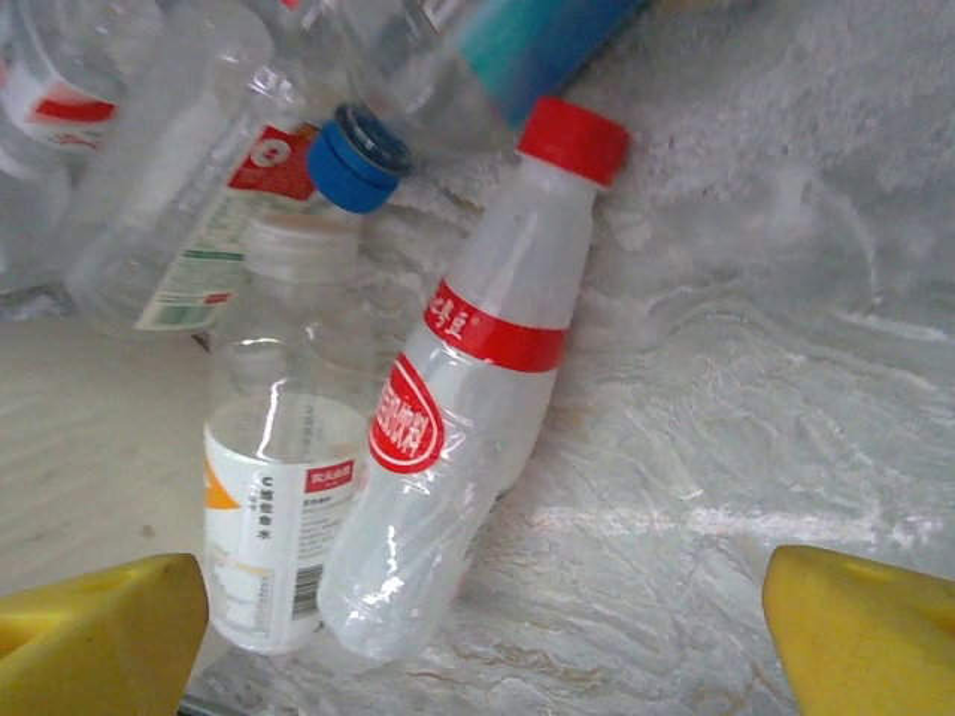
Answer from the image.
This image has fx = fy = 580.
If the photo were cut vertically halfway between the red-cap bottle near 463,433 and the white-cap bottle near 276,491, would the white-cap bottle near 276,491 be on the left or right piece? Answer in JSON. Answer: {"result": "left"}
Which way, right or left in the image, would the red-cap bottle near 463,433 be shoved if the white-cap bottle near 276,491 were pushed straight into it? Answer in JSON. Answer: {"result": "right"}
